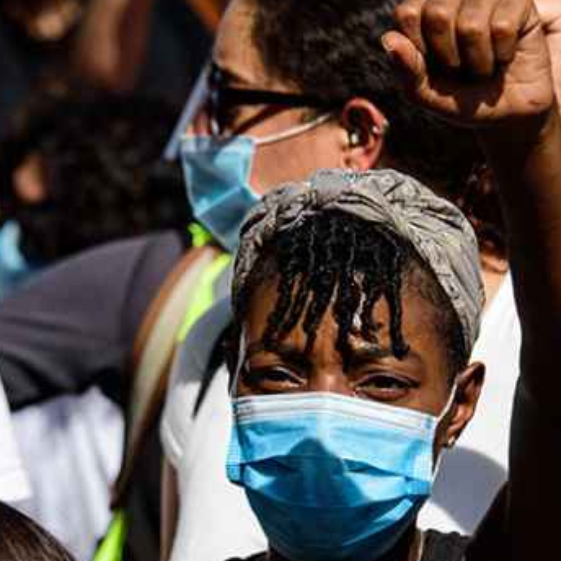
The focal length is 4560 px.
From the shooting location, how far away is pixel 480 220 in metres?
5.30

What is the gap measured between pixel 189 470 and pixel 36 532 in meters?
0.98

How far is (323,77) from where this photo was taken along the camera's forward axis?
563 cm

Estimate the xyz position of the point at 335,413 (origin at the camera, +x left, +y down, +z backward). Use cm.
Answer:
(-5, 13, -447)

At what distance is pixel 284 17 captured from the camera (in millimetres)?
5708

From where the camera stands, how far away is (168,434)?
18.9 feet

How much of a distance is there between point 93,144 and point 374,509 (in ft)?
17.0

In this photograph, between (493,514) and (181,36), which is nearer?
(493,514)

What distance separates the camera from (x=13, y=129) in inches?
402

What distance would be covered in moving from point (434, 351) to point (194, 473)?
3.01ft

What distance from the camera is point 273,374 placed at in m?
4.57

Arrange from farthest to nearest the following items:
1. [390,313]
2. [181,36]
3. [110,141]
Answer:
[181,36]
[110,141]
[390,313]

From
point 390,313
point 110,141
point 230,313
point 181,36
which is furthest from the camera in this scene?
point 181,36

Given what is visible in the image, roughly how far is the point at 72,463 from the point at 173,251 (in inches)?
30.6

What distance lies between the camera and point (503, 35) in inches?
151

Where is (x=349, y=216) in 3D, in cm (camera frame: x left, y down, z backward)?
(-7, -6, -457)

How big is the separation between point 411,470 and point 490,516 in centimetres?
10

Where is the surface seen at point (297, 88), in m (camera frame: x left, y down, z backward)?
(-0.02, -0.24, -5.68)

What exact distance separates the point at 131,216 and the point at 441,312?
5.00 metres

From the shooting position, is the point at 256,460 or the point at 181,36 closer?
the point at 256,460

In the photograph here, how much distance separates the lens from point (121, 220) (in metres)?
9.51

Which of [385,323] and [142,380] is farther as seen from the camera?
[142,380]

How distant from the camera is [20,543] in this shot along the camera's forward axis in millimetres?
4411
